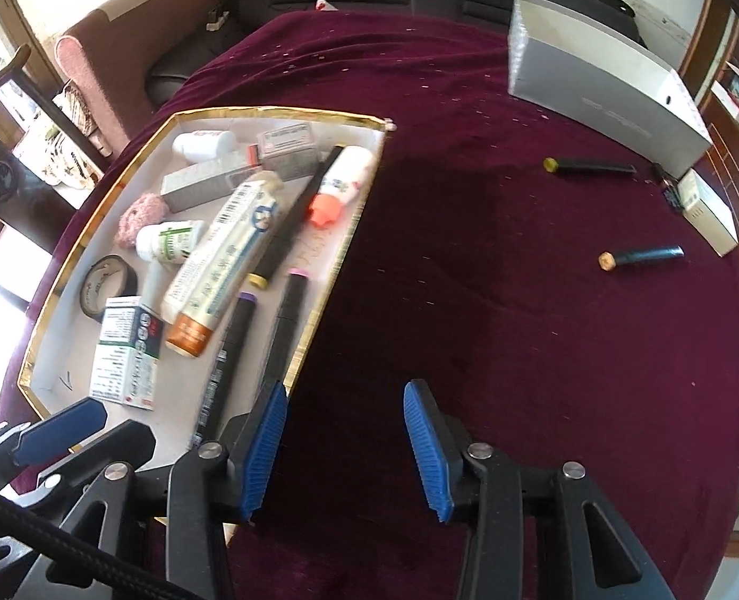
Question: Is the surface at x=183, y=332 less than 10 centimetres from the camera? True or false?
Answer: False.

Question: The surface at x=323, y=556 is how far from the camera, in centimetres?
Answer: 15.3 centimetres.

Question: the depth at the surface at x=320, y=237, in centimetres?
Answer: 23.5 centimetres.

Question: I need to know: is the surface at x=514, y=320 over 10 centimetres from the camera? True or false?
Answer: True.

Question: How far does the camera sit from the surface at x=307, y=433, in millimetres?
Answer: 185 millimetres.

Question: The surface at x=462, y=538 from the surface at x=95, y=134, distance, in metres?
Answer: 1.693 metres.

